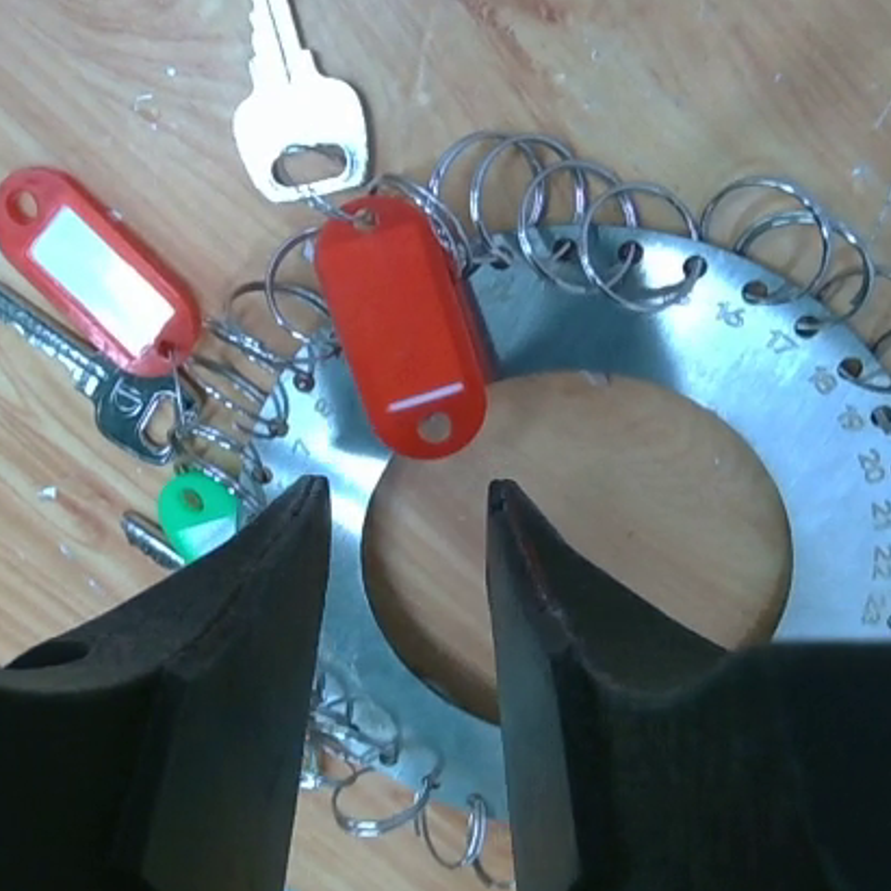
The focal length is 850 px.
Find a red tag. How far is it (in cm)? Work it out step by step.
Pixel: (133, 308)
Endpoints: (5, 181), (183, 358)
Size in the image = √((183 − 5)² + (358 − 181)²) = 251 px
Real size ≈ 4.9 cm
Distance from the camera = focal length × real size / size in the image = 850 × 4.9 / 251 = 16.6 cm
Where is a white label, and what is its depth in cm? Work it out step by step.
Pixel: (70, 252)
Endpoints: (48, 228), (157, 337)
Size in the image = √((157 − 48)² + (337 − 228)²) = 154 px
Real size ≈ 3.0 cm
Distance from the camera = focal length × real size / size in the image = 850 × 3.0 / 154 = 16.6 cm
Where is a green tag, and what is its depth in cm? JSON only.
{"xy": [200, 514], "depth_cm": 18.2}
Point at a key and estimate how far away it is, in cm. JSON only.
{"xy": [298, 111], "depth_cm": 15.1}
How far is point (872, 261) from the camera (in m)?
0.146
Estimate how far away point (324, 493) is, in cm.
14.5
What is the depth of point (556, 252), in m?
0.152
